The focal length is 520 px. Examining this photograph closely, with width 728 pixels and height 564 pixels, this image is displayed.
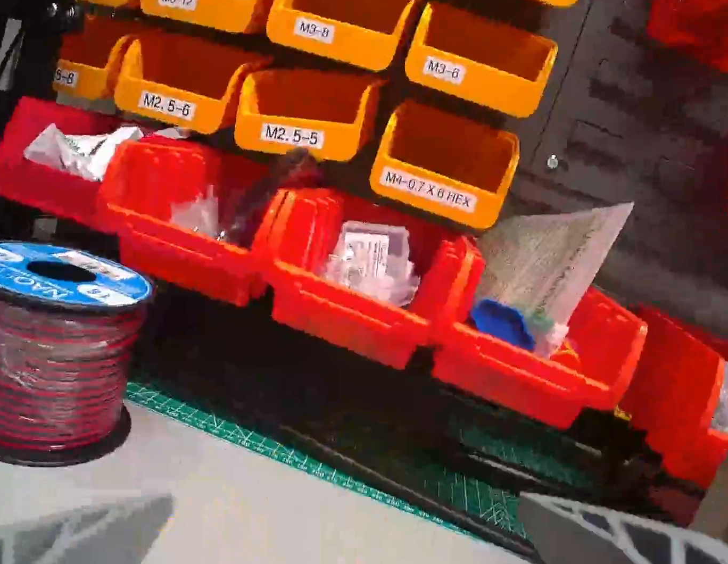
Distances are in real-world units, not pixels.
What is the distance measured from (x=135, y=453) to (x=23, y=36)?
297mm

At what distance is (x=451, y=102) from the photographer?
0.425 meters

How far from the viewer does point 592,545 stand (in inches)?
3.15

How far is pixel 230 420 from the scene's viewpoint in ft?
1.067

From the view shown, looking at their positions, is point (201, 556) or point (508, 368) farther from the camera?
point (508, 368)

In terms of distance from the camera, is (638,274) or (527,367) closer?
(527,367)

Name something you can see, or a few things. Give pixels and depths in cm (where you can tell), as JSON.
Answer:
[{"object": "green cutting mat", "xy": [328, 467], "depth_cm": 31.1}, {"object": "red-black wire spool", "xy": [51, 350]}]

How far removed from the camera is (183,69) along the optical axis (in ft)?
1.403

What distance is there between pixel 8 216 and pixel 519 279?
0.368 m

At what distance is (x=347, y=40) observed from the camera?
1.170 feet

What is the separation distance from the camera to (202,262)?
0.925ft

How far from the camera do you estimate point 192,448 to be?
28.5 centimetres

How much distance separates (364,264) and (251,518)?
0.182 meters

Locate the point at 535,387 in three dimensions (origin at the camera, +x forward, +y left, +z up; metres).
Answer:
(0.268, -0.091, -0.054)

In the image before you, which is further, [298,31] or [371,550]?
[298,31]

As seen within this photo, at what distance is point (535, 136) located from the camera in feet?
1.390

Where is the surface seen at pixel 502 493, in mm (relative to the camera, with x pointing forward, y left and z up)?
(356, -102, -150)

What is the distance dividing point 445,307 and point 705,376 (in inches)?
5.95
